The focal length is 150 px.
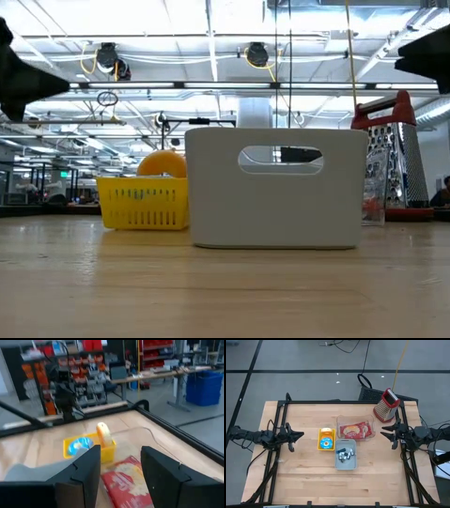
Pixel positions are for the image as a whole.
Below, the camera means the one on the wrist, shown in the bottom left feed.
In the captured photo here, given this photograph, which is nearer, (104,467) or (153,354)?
(104,467)

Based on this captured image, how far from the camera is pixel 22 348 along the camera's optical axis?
3.16m

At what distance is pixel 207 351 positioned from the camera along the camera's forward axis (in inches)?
184.94

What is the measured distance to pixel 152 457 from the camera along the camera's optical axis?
3.33 inches

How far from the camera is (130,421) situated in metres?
0.70

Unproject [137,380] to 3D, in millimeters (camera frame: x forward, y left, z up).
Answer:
(2283, -379, 663)

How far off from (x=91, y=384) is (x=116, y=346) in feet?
9.13

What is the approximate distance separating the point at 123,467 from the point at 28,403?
3771mm

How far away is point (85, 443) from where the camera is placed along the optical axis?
44.4cm

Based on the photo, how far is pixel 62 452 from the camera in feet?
1.71

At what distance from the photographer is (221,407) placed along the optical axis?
2857 mm

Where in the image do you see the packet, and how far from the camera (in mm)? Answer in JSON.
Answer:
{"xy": [126, 477], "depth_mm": 333}

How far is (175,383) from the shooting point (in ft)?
10.62

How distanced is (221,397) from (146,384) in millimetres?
1885

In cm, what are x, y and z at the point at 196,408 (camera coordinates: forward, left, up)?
(292.8, -161.2, 29.8)

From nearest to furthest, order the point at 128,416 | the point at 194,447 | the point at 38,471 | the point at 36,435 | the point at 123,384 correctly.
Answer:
the point at 38,471
the point at 194,447
the point at 36,435
the point at 128,416
the point at 123,384

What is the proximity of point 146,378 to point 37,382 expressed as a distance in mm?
1711

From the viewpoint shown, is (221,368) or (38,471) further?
(221,368)
